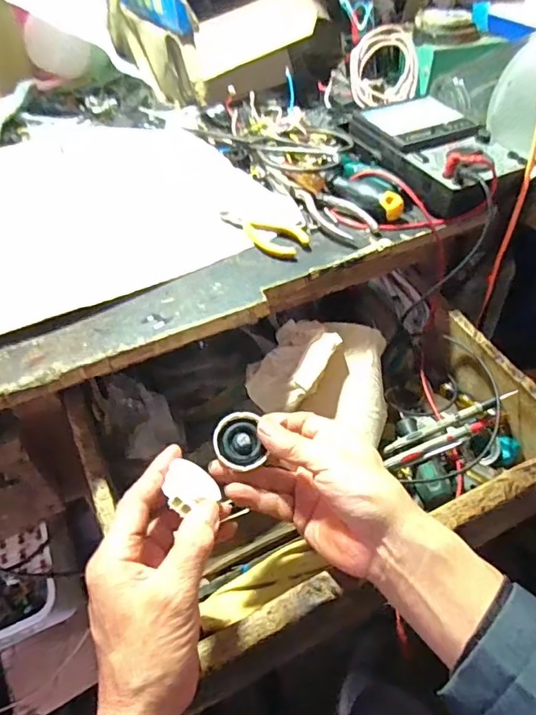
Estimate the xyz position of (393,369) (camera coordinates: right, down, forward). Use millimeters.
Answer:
(145, 14, 588)

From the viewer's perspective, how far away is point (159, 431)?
482 mm

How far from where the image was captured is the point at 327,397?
19.25 inches

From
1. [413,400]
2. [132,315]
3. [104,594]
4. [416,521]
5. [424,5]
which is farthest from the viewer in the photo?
[424,5]

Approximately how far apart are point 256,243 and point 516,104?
1.004 ft

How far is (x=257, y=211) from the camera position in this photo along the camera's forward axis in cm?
50.6

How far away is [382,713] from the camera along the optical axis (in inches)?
20.45

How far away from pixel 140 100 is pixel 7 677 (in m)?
0.869

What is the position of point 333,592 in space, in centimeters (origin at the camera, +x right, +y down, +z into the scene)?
(4.6, 16.4, 35.4)

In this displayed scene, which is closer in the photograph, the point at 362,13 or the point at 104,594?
the point at 104,594

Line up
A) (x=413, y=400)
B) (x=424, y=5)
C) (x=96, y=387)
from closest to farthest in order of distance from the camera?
(x=96, y=387) → (x=413, y=400) → (x=424, y=5)

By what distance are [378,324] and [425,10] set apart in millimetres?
400

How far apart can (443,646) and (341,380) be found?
9.40 inches

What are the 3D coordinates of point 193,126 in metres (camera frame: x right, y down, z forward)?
(-0.088, -0.274, 0.604)

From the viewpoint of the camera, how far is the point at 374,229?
0.482 meters

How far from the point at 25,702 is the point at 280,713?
40.2cm

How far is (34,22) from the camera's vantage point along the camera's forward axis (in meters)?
0.650

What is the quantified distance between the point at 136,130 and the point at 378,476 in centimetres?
48.8

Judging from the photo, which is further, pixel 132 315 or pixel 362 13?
pixel 362 13

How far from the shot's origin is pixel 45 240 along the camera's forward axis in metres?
0.508

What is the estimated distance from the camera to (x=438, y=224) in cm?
49.1

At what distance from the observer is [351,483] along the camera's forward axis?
34.0 centimetres

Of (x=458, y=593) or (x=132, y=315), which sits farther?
(x=132, y=315)
